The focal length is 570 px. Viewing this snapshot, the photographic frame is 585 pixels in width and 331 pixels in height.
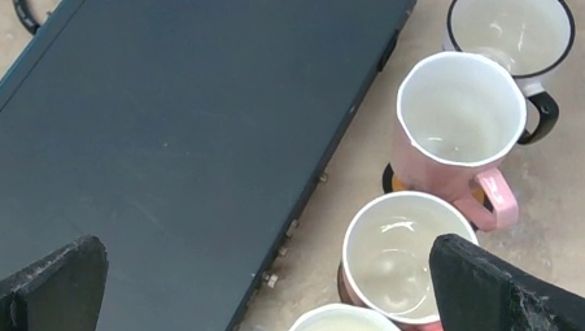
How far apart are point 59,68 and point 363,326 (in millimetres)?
348

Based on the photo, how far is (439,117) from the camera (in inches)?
16.20

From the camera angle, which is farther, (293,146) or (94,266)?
(293,146)

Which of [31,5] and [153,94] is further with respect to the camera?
[31,5]

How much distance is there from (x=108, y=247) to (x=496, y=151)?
0.953ft

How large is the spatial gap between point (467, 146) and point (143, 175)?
9.80 inches

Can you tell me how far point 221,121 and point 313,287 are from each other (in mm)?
153

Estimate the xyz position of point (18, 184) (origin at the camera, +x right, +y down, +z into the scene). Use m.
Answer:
(-0.224, 0.016, 0.451)

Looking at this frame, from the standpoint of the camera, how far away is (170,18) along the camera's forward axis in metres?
0.503

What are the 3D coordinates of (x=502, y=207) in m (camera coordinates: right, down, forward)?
(0.131, 0.026, 0.355)

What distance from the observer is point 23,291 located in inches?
3.91

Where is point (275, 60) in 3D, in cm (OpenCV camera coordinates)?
(-1.5, -8.8, 47.9)

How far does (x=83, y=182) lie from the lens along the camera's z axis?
1.469ft

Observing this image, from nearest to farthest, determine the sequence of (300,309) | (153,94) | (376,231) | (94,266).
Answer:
1. (94,266)
2. (376,231)
3. (300,309)
4. (153,94)

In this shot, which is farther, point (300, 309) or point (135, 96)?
point (135, 96)

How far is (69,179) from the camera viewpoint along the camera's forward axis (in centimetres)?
44.9

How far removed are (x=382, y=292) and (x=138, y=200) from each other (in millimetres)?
201

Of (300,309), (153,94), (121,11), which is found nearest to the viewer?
(300,309)

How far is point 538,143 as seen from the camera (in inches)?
18.90

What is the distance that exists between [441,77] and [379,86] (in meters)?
0.123

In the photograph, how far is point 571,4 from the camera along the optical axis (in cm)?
53.2

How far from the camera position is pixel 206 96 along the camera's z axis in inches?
18.50

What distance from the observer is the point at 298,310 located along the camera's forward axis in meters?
0.439
